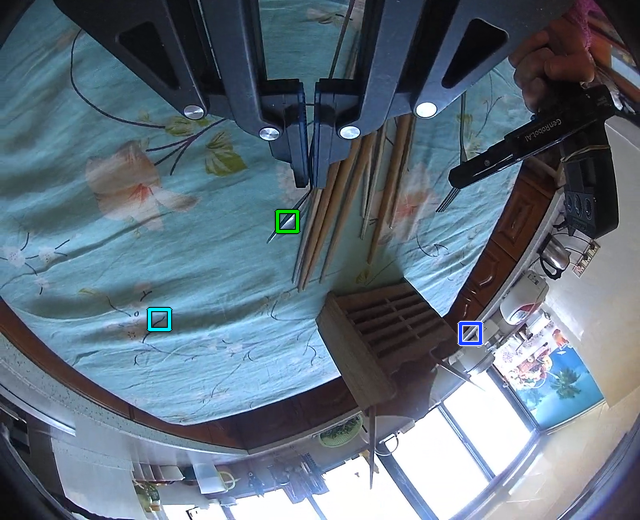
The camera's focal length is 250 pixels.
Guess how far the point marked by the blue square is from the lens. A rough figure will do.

The depth of the point marked by the blue square is 1227 millimeters.

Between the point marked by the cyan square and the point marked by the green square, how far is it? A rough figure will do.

Going straight from the point marked by the green square to the point marked by the cyan square covers 147 millimeters.

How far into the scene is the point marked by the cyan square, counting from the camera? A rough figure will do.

The camera sees the point marked by the cyan square at a depth of 184 millimeters.

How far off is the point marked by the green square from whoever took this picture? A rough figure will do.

The point marked by the green square sits 186 millimeters from the camera.

